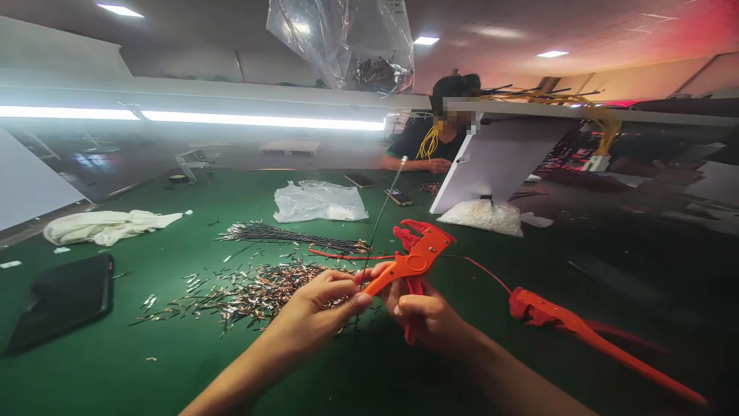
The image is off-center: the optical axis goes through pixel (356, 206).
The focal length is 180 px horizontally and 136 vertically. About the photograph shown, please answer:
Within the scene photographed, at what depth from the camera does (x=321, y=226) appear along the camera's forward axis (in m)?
0.477

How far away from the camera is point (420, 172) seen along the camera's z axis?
93.0 cm

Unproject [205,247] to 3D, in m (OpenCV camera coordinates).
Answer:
(-0.321, 0.115, 0.387)

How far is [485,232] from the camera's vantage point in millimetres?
500

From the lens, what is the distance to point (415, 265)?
0.216m

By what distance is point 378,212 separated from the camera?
552 millimetres

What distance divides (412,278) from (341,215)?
307 millimetres

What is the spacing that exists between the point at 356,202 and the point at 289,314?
0.455 m

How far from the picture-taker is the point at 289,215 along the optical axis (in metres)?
0.482

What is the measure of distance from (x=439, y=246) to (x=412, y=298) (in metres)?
0.081

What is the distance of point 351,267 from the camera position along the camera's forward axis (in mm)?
356

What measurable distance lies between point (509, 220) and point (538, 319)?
278 mm

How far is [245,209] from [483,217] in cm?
65.1

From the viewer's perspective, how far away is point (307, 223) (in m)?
0.492

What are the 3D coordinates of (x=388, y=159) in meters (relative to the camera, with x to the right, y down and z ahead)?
(0.168, -0.329, 0.964)

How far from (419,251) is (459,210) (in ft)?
1.137

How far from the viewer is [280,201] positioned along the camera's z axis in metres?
0.515

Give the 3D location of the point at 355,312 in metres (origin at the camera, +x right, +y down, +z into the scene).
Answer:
(-0.001, 0.134, 0.172)
